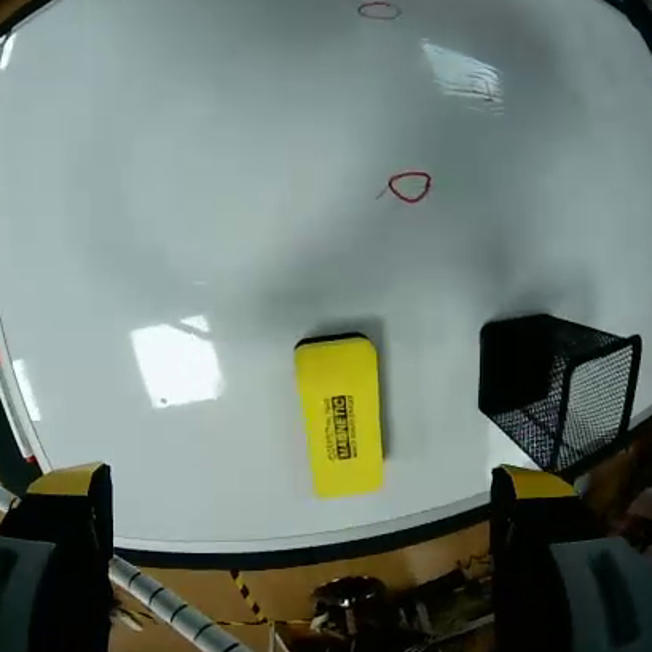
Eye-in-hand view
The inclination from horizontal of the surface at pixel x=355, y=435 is 0 deg.
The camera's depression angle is 78 deg.
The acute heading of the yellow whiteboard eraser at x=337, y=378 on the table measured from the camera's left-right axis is 84 deg.
